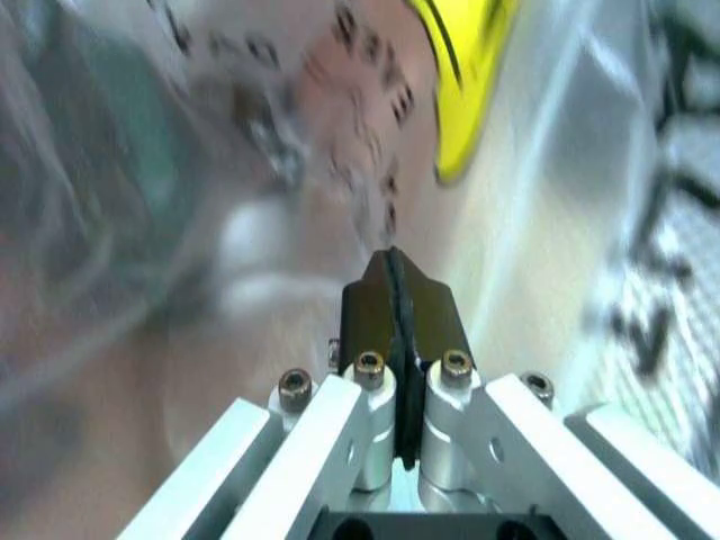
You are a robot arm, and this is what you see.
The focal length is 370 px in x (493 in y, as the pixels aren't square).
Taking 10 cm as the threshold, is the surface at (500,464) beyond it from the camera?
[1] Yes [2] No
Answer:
2
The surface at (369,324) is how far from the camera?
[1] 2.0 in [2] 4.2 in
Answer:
2
